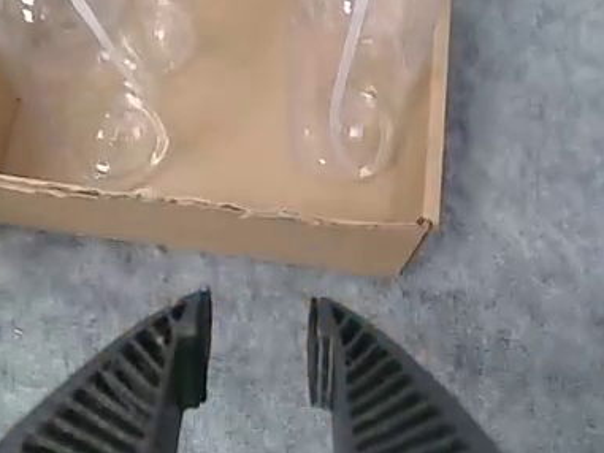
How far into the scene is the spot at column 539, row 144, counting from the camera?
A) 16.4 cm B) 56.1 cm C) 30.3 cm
C
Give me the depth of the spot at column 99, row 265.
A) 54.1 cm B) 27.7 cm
B
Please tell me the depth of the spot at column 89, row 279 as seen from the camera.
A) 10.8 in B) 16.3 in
A
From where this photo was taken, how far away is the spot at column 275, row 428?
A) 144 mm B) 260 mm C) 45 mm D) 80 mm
B
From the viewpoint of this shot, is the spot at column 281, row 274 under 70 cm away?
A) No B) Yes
B
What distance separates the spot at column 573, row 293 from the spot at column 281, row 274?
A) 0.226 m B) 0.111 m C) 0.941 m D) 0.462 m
B
